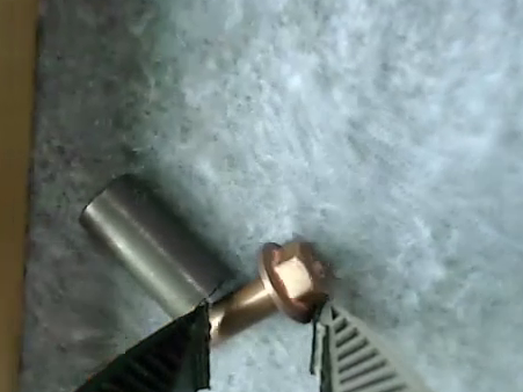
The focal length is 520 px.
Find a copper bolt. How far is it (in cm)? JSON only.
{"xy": [289, 285], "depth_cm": 11.8}
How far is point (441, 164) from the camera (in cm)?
11.4
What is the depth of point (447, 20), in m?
0.105
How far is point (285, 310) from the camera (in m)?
0.119
